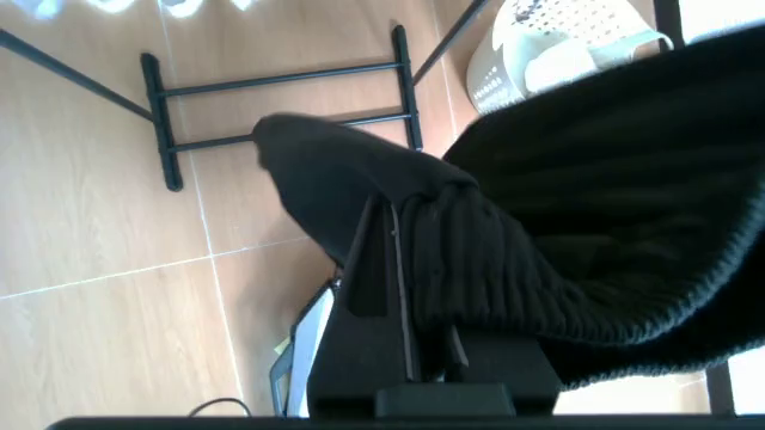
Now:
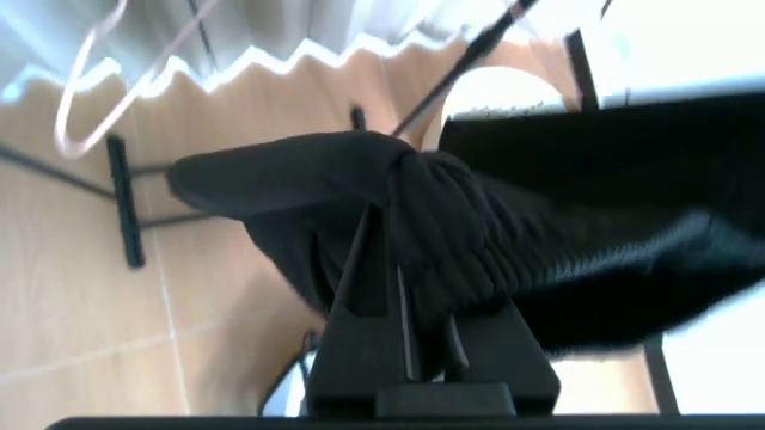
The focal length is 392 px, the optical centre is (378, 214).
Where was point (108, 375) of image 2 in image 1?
[153, 289]
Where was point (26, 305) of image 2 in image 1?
[78, 220]
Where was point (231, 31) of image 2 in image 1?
out of view
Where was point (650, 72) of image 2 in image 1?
out of view
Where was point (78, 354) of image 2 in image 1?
[126, 268]
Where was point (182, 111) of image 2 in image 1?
[215, 29]
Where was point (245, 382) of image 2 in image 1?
[280, 305]
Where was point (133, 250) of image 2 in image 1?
[171, 171]
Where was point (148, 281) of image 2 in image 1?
[187, 202]
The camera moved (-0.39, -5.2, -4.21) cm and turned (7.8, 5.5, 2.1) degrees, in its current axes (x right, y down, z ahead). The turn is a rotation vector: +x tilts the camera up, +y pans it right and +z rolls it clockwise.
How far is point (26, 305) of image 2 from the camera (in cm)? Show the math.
In image 1: (78, 220)
Lens distortion: small
With the camera's turn undone = (78, 220) rotated by (-7.8, -5.5, -2.1) degrees = (10, 290)
Parallax in x = 10 − 26 = -16 px
Pixels from centre = 10 − 378 = -368 px
Depth = (focal length × move right − pixels from centre × move ahead) ÷ parallax = (392 × (-0.39) − (-368) × (-4.21)) ÷ (-16) = (-152.88 − 1549.28) ÷ (-16) = -1702.16 ÷ (-16) = 106.4 cm
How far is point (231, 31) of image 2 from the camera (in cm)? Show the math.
In image 1: out of view, so can't triangulate
Estimated depth ≈ 109.0 cm
